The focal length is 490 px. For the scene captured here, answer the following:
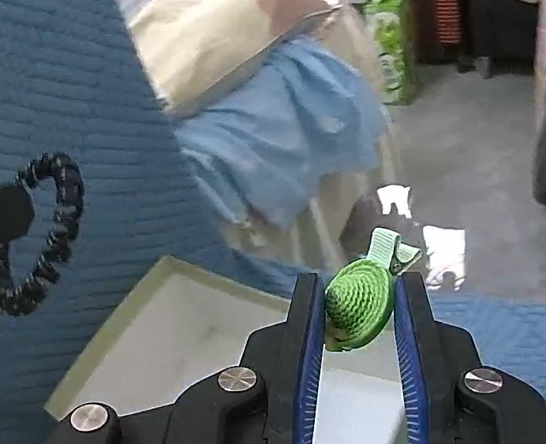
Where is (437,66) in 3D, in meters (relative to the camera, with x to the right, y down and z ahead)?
(0.598, -0.569, 1.638)

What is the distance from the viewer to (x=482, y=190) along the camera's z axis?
3.676ft

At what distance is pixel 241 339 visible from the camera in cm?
46.6

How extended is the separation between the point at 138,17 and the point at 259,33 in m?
0.156

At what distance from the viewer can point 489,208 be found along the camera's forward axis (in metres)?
1.070

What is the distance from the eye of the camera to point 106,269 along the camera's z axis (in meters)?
0.401

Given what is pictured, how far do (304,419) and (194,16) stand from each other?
0.553 meters

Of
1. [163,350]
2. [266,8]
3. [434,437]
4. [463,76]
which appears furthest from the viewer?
[463,76]

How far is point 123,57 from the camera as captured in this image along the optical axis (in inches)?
15.42

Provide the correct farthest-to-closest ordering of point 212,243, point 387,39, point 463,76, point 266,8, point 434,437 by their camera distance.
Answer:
point 463,76, point 387,39, point 266,8, point 212,243, point 434,437

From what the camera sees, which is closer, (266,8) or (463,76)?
(266,8)

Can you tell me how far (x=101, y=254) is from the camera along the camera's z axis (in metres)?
0.398

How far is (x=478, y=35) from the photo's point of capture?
4.641 feet

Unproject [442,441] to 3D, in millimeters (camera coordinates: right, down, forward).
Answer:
(26, 37, 70)

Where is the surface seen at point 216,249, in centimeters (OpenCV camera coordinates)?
(-6.1, 3.0, 51.8)

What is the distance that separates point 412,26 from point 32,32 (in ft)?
4.534

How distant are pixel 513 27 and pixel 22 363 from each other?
1.551 metres

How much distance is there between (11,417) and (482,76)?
1.651 m

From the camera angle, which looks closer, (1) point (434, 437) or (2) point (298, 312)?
(1) point (434, 437)

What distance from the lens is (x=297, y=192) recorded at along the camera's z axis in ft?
2.214

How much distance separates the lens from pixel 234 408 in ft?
0.252

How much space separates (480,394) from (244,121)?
526mm

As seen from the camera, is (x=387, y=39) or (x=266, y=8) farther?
(x=387, y=39)
